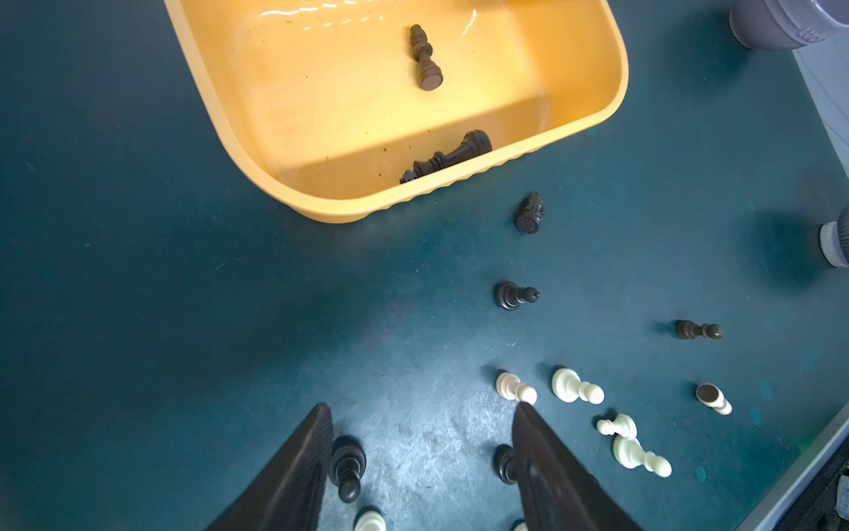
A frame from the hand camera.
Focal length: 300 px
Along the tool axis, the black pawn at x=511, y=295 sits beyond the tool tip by 10.8 centimeters.
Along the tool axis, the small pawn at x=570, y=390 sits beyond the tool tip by 8.2 centimeters.
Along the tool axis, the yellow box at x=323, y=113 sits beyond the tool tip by 14.9 centimeters.
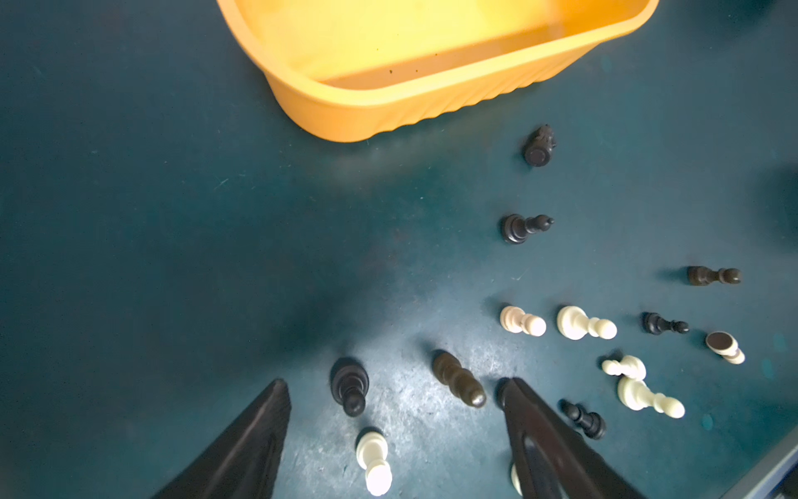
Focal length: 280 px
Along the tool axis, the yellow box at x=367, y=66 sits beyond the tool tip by 14.2 centimeters.
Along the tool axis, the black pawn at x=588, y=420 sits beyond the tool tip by 5.2 centimeters.
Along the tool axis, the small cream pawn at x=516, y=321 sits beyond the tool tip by 7.3 centimeters.
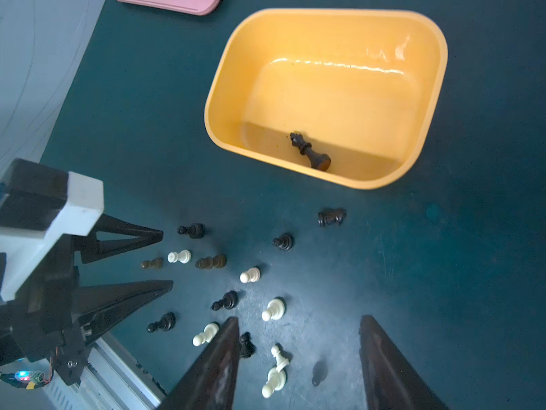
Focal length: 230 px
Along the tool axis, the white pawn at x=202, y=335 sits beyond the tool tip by 12.3 centimeters.
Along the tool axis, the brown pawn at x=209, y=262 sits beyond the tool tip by 16.6 centimeters.
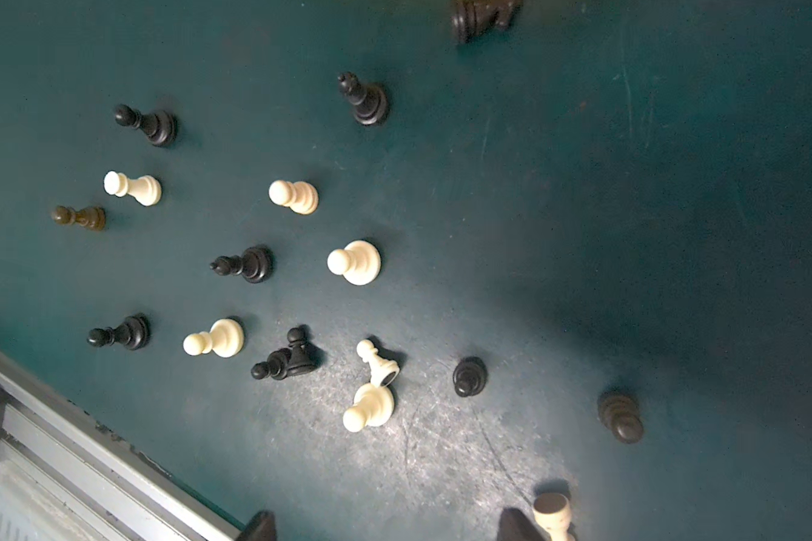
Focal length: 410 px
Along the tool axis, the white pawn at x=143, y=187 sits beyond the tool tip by 19.6 centimeters.
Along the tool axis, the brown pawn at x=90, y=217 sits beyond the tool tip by 20.7 centimeters.
